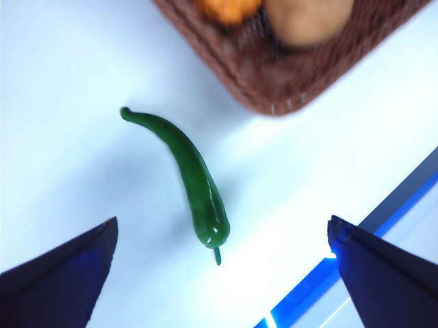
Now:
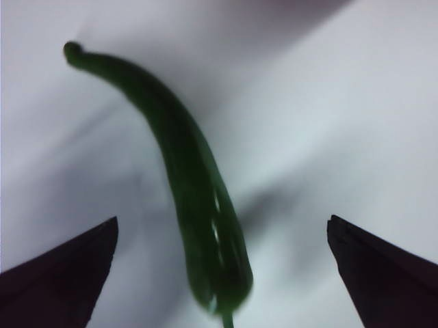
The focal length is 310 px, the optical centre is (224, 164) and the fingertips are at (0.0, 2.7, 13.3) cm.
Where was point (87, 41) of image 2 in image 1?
[131, 106]
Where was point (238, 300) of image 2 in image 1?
[222, 239]
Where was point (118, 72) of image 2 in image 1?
[151, 122]
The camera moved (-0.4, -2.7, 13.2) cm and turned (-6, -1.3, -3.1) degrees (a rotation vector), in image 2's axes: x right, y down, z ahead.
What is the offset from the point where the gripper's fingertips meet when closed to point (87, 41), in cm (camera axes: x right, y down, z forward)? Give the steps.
Same point in image 1: (131, 106)
Lens distortion: small
With the camera's turn undone = (131, 106) rotated by (6, 1.3, 3.1) degrees = (140, 67)
Shift in x = 140 - 87 = 53 px
Pixels from centre = 140 - 224 = -84 px
Depth = (focal length * move right - pixels from centre * move ahead) / shift = (310 * (-0.4) - (-84) * 13.2) / 53 = (-124 - (-1108.8)) / 53 = 984.8 / 53 = 18.6 cm
Right of the camera = (x - centre x) * depth / focal length = (87 - 224) * 18.6 / 310 = -8.2 cm
Down from the camera = (y - centre y) * depth / focal length = (41 - 164) * 18.6 / 310 = -7.4 cm
Offset = (right, down, depth) - fingertips = (-8.2, -7.4, 18.6) - (0.0, 2.7, 13.3) = (-8.2, -10.1, 5.3) cm
Between the fingers? no
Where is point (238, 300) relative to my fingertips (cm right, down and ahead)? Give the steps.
Same point in image 1: (222, 239)
Lens distortion: small
With the camera's turn undone = (222, 239) rotated by (6, 1.3, 3.1) degrees = (226, 205)
Shift in y = 205 - 300 = -95 px
Pixels from centre = 205 - 164 = 41 px
Depth = (focal length * move down - pixels from centre * move ahead) / shift = (310 * (-2.7) - 41 * 13.2) / (-95) = (-837 - 541.2) / (-95) = -1378.2 / (-95) = 14.5 cm
Right of the camera = (x - centre x) * depth / focal length = (238 - 224) * 14.5 / 310 = 0.7 cm
Down from the camera = (y - centre y) * depth / focal length = (300 - 164) * 14.5 / 310 = 6.4 cm
Offset = (right, down, depth) - fingertips = (0.7, 6.4, 14.5) - (0.0, 2.7, 13.3) = (0.7, 3.7, 1.2) cm
Between the fingers? no
